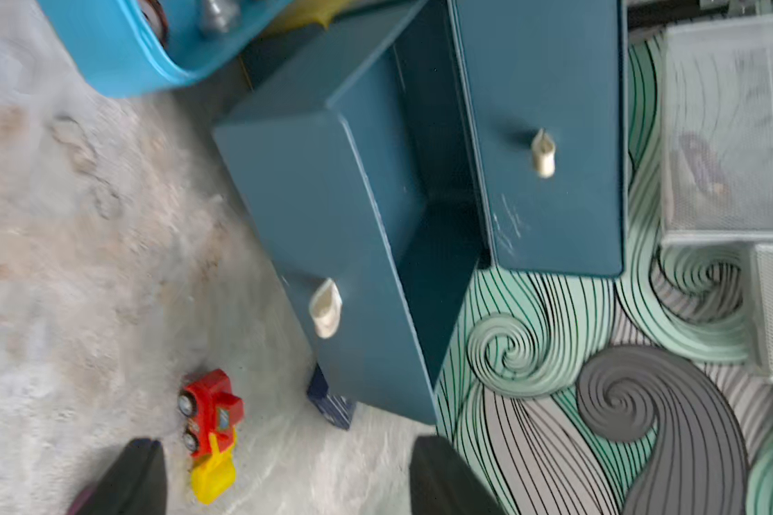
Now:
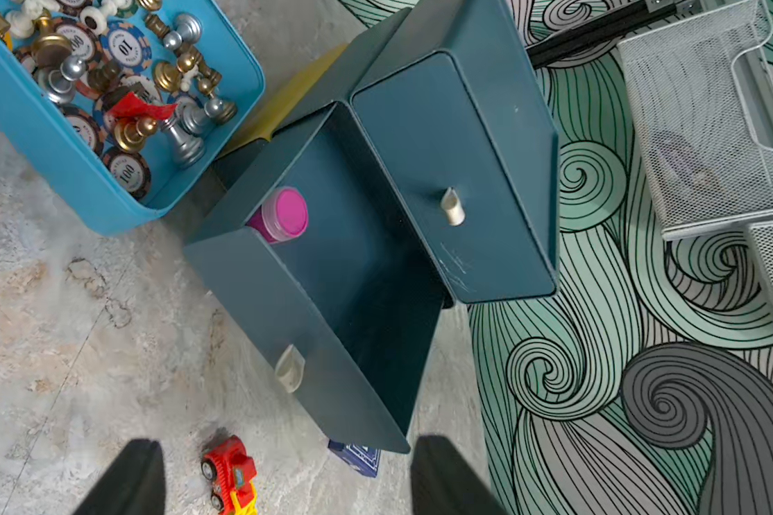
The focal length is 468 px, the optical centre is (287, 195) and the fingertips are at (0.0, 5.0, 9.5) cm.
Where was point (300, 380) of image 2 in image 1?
[337, 324]
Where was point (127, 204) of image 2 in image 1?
[149, 53]
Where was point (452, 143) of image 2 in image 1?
[567, 74]
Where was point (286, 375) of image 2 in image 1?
[323, 315]
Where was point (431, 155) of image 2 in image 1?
[531, 85]
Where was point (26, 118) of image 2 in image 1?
out of view
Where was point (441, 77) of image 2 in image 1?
out of view
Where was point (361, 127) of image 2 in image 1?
[455, 30]
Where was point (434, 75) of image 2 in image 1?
out of view
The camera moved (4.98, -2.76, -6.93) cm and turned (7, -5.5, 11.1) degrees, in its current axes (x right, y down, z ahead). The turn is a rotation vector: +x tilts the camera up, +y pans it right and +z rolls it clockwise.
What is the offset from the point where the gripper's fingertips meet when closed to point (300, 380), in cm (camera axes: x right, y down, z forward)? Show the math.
Match in image 1: (337, 324)
Lens distortion: small
Corrected for the turn = (337, 324) rotated by (-7, 5.5, -11.1) degrees = (417, 373)
Shift in x = 417 − 300 = 117 px
Pixels from centre = 417 − 287 = 130 px
Depth = (focal length × move right − pixels from centre × move ahead) ÷ shift = (468 × 4.98 − 130 × (-6.93)) ÷ 117 = (2330.64 − (-900.9)) ÷ 117 = 3231.54 ÷ 117 = 27.6 cm
Right of the camera ≈ 0.8 cm
Down from the camera ≈ 10.2 cm
From the fingertips = (right, down, depth) − fingertips = (0.8, 10.2, 27.6) − (0.0, 5.0, 9.5) = (0.8, 5.2, 18.1) cm
Is that point where the fingertips would close? no
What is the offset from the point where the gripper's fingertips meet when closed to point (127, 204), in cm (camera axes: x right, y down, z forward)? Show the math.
Match in image 1: (149, 53)
Lens distortion: small, but non-square pixels can throw off triangulation
Depth by eye ≈ 28.7 cm
Right of the camera = (x − centre x) × depth ÷ focal length = (127 − 287) × 28.7 ÷ 468 = -9.8 cm
Down from the camera = (y − centre y) × depth ÷ focal length = (204 − 195) × 28.7 ÷ 468 = 0.6 cm
From the fingertips = (right, down, depth) − fingertips = (-9.8, 0.6, 28.7) − (0.0, 5.0, 9.5) = (-9.8, -4.4, 19.2) cm
Is that point where the fingertips would close? no
